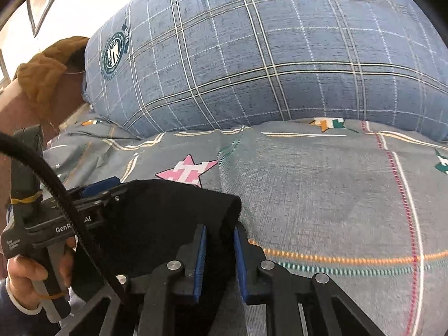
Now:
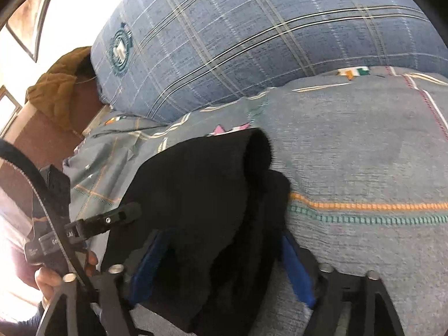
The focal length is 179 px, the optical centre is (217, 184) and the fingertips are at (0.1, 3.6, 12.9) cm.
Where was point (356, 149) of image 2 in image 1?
[310, 205]
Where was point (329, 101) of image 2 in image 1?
[297, 154]
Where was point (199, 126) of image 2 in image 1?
[170, 150]
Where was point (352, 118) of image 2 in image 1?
[314, 174]
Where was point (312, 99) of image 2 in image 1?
[281, 149]
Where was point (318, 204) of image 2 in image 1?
[267, 250]
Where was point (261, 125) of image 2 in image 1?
[229, 167]
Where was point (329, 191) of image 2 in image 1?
[277, 241]
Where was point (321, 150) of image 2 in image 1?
[278, 202]
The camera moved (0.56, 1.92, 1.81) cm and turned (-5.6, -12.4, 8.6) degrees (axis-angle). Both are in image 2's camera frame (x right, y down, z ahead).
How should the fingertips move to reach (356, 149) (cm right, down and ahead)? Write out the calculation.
Match in image 1: (310, 205)
Lens distortion: too large to triangulate
Estimated depth ≈ 11.4 cm
Right of the camera ≈ 11.5 cm
Down from the camera ≈ -2.9 cm
From the fingertips = (right, down, depth) - fingertips = (11.5, -2.9, 11.4) - (0.1, 3.6, 12.9) = (11.4, -6.5, -1.5) cm
Is that point where the fingertips would close? no
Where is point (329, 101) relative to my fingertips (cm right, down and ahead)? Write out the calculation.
Match in image 1: (297, 154)
Lens distortion: too large to triangulate
Estimated depth ≈ 15.9 cm
Right of the camera ≈ 12.8 cm
Down from the camera ≈ -9.5 cm
From the fingertips = (right, down, depth) - fingertips = (12.8, -9.5, 15.9) - (0.1, 3.6, 12.9) = (12.7, -13.1, 3.0) cm
Is that point where the fingertips would close? no
